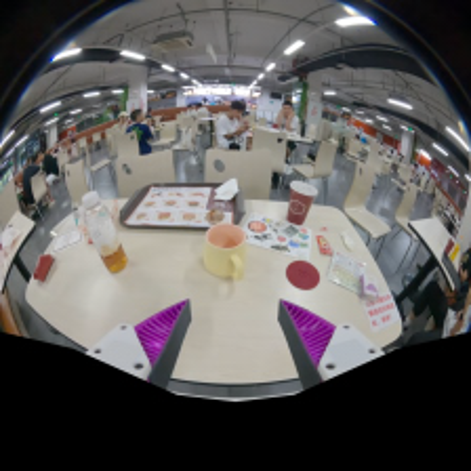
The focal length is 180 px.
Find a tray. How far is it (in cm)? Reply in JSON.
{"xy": [236, 207], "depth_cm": 60.5}
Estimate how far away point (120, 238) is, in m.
0.486
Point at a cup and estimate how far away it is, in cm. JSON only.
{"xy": [223, 249], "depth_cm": 35.5}
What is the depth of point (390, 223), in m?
2.152
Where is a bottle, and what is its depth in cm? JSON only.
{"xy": [99, 221], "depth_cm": 30.2}
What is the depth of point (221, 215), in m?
0.587
